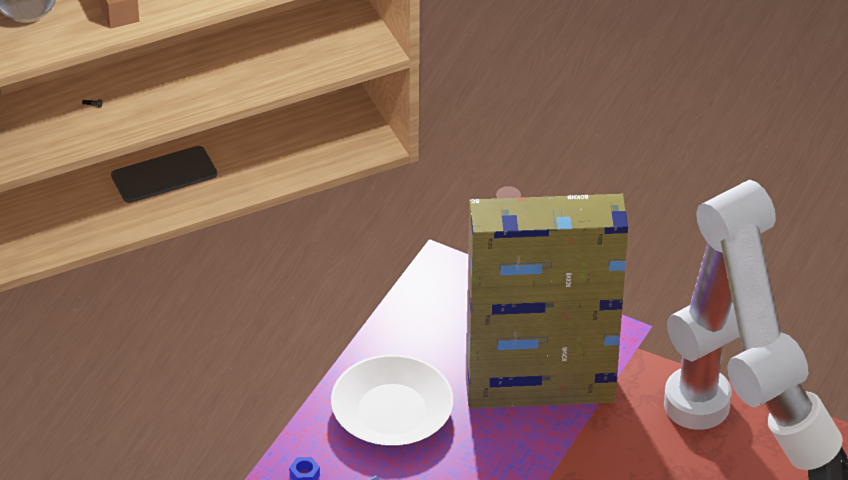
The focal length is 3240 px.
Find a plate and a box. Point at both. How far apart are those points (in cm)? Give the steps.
Plate: pixel (392, 399), depth ≈ 399.1 cm
Box: pixel (544, 300), depth ≈ 385.8 cm
Difference in the image plane ≈ 22.0 cm
Depth difference = 399.1 - 385.8 = 13.3 cm
Distance = √(difference in the image plane² + depth difference²) = √(22.0² + 13.3²) = 25.7 cm
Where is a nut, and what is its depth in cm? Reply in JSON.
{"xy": [304, 465], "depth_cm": 390.9}
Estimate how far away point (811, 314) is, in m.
4.953
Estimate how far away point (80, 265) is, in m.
5.012
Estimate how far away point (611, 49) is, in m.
5.379
